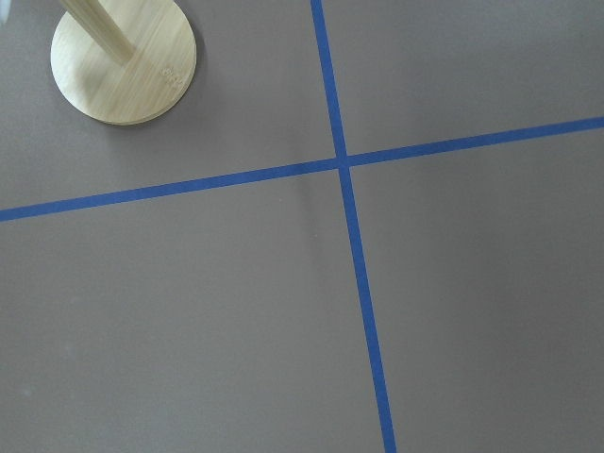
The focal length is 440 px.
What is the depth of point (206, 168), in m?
0.390
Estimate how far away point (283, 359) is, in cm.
38.1
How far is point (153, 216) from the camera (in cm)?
38.8
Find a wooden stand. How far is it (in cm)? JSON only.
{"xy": [125, 54], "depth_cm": 37.0}
